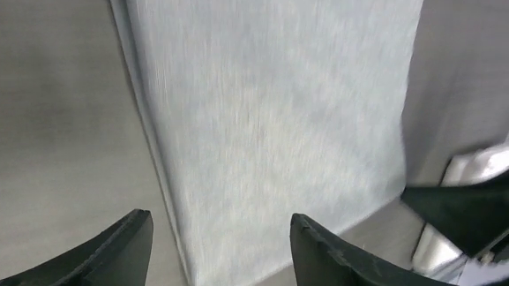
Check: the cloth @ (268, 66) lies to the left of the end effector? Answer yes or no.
no
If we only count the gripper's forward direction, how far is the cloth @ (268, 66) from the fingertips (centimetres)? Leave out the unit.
12.4
